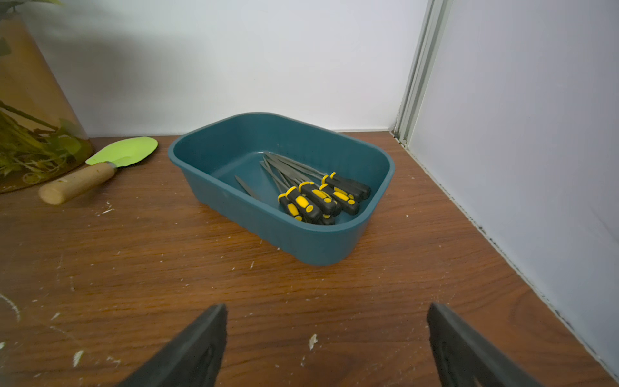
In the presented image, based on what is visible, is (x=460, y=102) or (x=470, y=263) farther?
(x=460, y=102)

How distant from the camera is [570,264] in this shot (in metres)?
0.230

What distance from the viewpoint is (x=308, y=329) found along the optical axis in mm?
182

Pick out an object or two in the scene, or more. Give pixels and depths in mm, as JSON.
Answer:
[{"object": "storage box", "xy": [291, 239], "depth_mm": 211}]

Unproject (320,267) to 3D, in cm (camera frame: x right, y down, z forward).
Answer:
(0.4, 7.1, 22.8)

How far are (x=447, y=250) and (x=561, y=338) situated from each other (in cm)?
10.6

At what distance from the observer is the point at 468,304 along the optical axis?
207 millimetres

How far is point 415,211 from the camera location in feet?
1.009

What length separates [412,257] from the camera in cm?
24.7

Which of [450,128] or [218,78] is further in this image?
[218,78]

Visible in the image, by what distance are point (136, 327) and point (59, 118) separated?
325 mm

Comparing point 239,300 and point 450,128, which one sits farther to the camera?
point 450,128

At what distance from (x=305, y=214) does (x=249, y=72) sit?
1.019 feet

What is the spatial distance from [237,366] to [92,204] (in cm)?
28.6

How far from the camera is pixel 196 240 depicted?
24.8 centimetres

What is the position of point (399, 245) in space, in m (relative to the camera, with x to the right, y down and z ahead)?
(0.098, 0.056, 0.258)

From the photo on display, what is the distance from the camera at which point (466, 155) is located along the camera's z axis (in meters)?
0.352

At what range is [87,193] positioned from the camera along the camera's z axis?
11.73 inches
